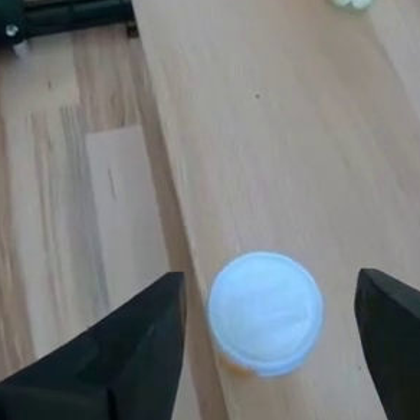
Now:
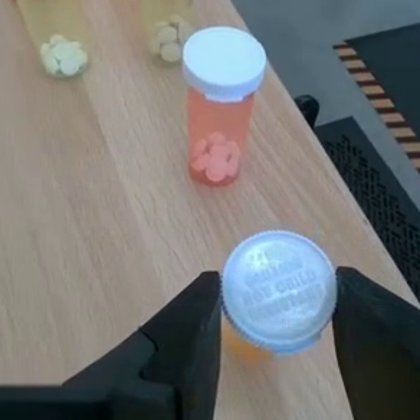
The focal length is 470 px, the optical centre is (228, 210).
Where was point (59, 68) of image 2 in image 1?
[351, 0]
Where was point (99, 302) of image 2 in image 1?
[415, 230]
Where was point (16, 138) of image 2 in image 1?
[313, 66]
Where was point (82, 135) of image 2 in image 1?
[376, 69]
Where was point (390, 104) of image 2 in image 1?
out of view
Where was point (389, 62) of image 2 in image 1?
out of view
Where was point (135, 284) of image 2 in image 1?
out of view
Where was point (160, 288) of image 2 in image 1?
out of view
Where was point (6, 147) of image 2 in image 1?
[306, 73]
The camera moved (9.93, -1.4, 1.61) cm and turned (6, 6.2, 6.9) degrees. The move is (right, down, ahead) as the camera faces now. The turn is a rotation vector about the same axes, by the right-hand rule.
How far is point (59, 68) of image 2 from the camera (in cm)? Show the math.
Match in image 1: (351, 0)
Lens distortion: small
Without the rotation = (351, 0) rotated by (-6, -6.2, -6.9) degrees = (273, 51)
Parallax in x = 273 - 59 = 214 px
Pixels from centre = 273 - 228 = 45 px
Depth = (focal length · move right - pixels from centre · move ahead) / parallax = (470 · 9.93 - 45 · 1.61) / 214 = (4667.1 - 72.45) / 214 = 4594.65 / 214 = 21.5 cm
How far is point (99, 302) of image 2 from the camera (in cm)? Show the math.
Match in image 1: (415, 230)
Lens distortion: small
Without the rotation = (415, 230) rotated by (-6, -6.2, -6.9) degrees = (363, 259)
Parallax in x = 363 - 99 = 264 px
Pixels from centre = 363 - 228 = 135 px
Depth = (focal length · move right - pixels from centre · move ahead) / parallax = (470 · 9.93 - 135 · 1.61) / 264 = (4667.1 - 217.35) / 264 = 4449.75 / 264 = 16.9 cm
